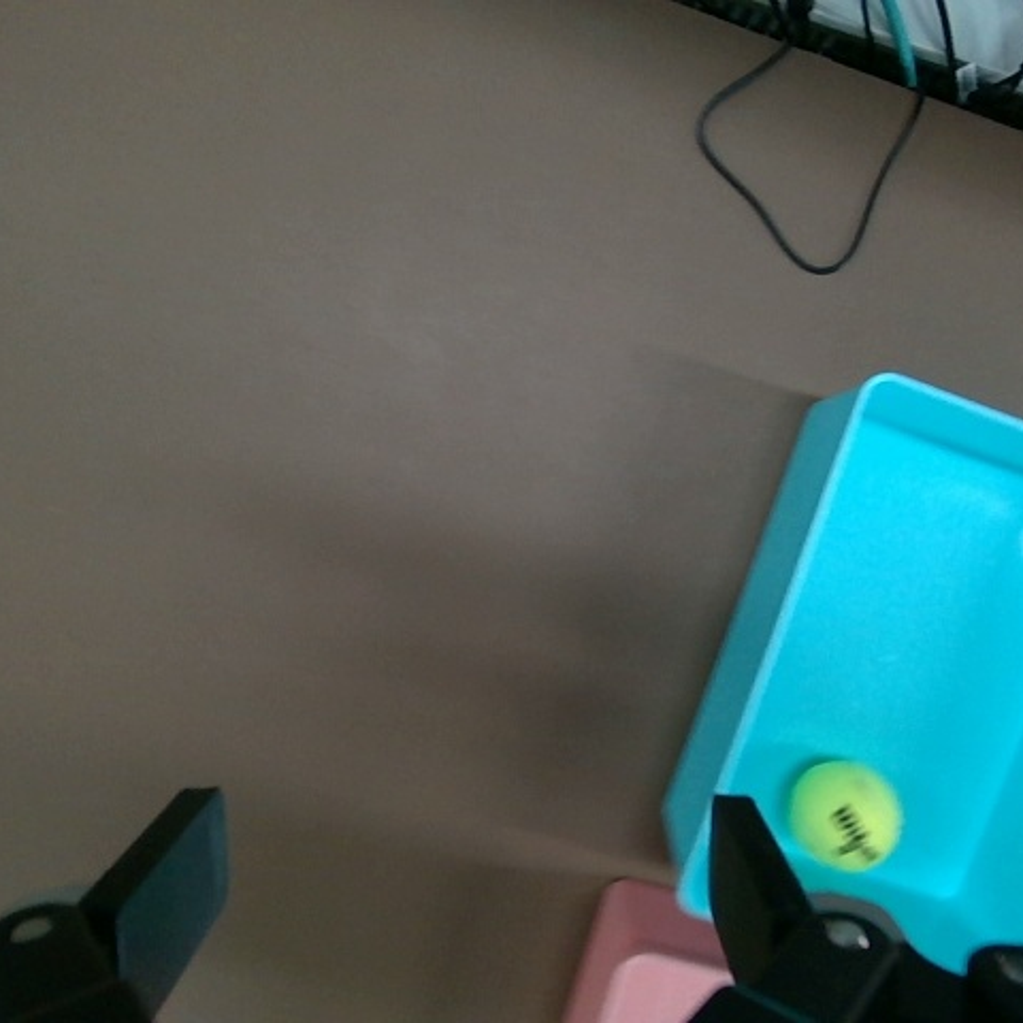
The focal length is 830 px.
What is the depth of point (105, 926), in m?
0.113
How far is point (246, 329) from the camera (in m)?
0.522
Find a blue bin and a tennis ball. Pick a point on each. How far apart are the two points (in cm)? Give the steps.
Blue bin: at (757, 642), depth ≈ 47.7 cm
Tennis ball: at (845, 815), depth ≈ 51.8 cm
Gap in the image plane ≈ 13.4 cm
Depth gap = 51.8 − 47.7 = 4.1 cm
Total distance = √(gap in the image plane² + depth gap²) = √(13.4² + 4.1²) = 14.0 cm
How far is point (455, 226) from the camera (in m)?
0.521
